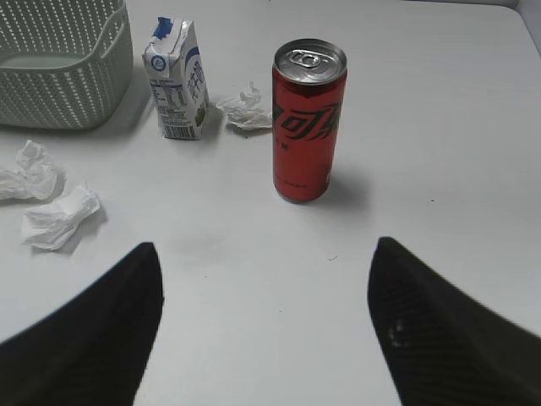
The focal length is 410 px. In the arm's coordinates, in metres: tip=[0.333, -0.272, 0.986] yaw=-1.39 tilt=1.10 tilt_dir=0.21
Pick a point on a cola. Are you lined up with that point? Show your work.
Cola: pixel (307, 120)
Where the gripper would land, going straight down: below the picture
Error right in the picture: about 0.028 m
Error up in the picture: about 0.181 m
Picture right, in the arm's axes = (cos(yaw), sin(yaw)) = (cos(-1.39), sin(-1.39)) = (0.180, -0.984)
Picture up, in the arm's axes = (-sin(yaw), cos(yaw)) = (0.984, 0.180)
Move = error right * picture right + error up * picture up = 0.028 * (0.180, -0.984) + 0.181 * (0.984, 0.180) = (0.183, 0.005) m
New position = tip + move = (0.333, -0.272) + (0.183, 0.005) = (0.516, -0.267) m
Length of the move = sqrt(0.183^2 + 0.005^2) = 0.183 m
Lined up (within 0.02 m)? 0.183 >= 0.02, so no
